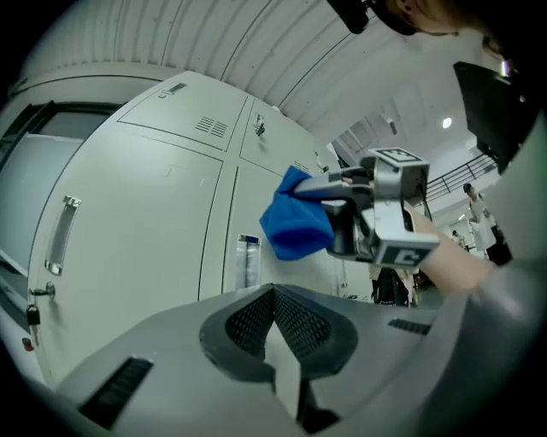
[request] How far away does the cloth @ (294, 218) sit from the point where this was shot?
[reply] 13.8 cm
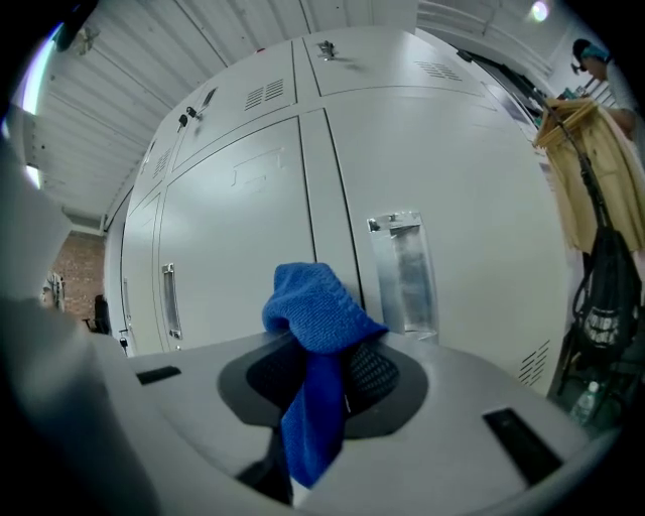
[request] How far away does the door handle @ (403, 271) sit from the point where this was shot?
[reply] 10.7 cm
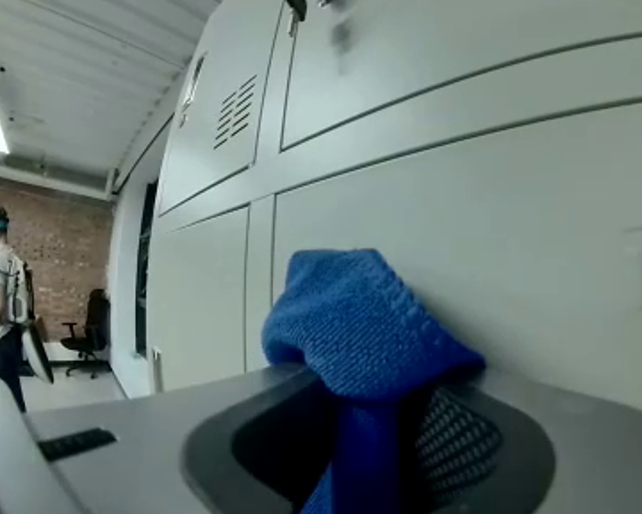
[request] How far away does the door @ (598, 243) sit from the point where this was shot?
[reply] 6.0 cm
